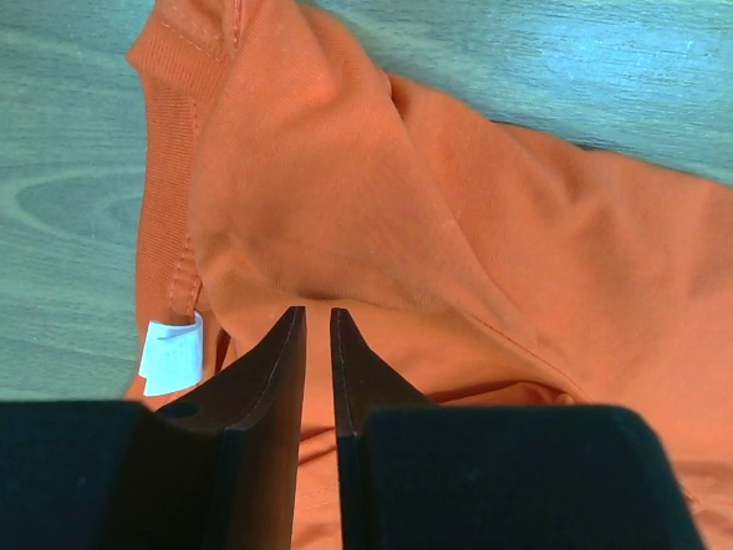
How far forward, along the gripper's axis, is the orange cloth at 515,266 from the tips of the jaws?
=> Looking down the gripper's axis, the fingertips are behind the orange cloth at 515,266 by 1.6 cm.
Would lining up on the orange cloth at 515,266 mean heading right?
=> Yes.
